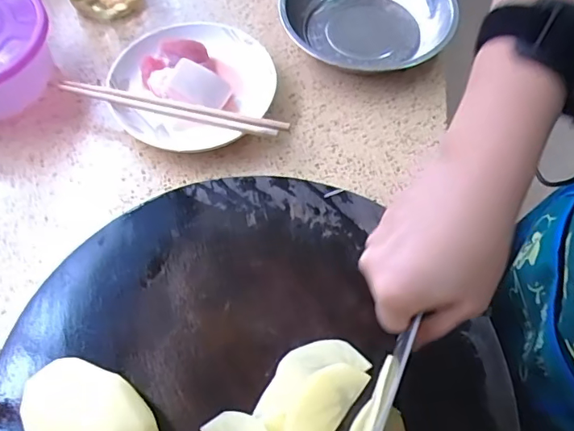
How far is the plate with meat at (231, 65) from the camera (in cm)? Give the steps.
Edge pixels: (105, 84), (277, 84)
Physical span ≈ 18.1 cm
Span in the image = 277 - 105 = 172 px
Focal length ≈ 500 px
Depth = focal length · physical span / span in the image = 500 · 18.1 / 172 = 52.6 cm
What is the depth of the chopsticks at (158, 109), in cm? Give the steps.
Edge pixels: (55, 84), (285, 130)
Physical span ≈ 23.0 cm
Span in the image = √((285 - 55)² + (130 - 84)²) = 235 px
Depth = focal length · physical span / span in the image = 500 · 23.0 / 235 = 48.9 cm
